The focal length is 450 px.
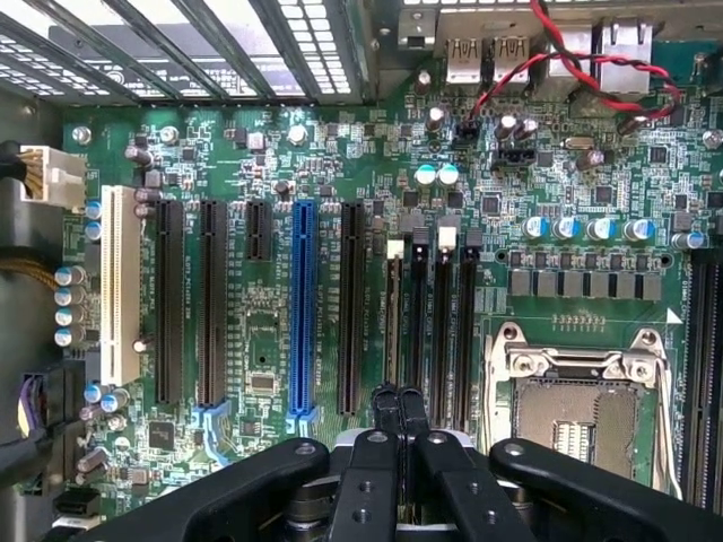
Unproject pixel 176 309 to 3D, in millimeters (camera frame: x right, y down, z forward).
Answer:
(-81, 15, 196)

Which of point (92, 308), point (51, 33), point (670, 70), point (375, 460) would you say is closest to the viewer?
point (375, 460)

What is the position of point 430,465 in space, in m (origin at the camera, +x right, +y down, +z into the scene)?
(0.015, 0.042, 0.097)

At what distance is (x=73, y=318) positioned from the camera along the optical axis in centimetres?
19.7

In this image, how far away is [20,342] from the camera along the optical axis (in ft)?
0.623

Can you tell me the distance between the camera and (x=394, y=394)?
150 mm

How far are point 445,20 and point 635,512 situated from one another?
15.4cm

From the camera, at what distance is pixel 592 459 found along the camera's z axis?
0.185 meters

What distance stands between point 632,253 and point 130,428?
0.769 feet

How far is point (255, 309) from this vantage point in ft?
0.648

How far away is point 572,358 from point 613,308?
0.027 meters

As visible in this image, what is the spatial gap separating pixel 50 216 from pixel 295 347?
0.418 ft

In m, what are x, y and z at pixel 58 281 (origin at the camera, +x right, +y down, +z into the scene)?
(-0.134, 0.002, 0.195)

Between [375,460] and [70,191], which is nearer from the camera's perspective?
[375,460]

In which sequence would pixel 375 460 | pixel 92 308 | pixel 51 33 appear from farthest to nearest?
pixel 92 308 > pixel 51 33 > pixel 375 460

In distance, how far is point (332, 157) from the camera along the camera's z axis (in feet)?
0.630

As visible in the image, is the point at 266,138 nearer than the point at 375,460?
No

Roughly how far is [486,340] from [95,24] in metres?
0.175

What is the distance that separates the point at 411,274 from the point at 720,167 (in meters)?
0.132

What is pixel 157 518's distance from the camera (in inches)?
2.98

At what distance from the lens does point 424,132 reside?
188mm

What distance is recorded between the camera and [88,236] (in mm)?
194
